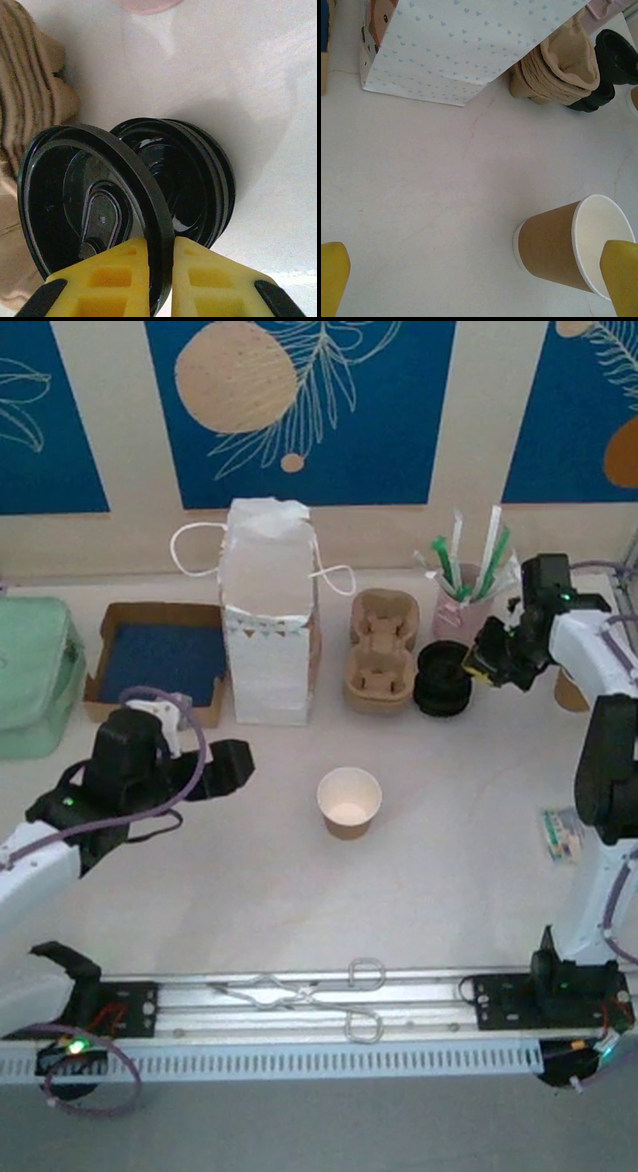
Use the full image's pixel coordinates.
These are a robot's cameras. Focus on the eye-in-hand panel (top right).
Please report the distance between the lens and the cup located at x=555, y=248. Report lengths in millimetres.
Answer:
Approx. 225 millimetres.
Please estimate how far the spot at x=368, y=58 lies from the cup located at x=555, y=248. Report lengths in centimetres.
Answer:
Approx. 23 centimetres.
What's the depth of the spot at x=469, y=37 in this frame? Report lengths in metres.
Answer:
Approx. 0.20 metres.
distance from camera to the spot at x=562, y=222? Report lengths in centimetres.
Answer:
Approx. 23 centimetres.
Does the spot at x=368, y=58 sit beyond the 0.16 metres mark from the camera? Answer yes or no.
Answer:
Yes.
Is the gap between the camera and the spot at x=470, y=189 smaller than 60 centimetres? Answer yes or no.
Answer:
Yes.
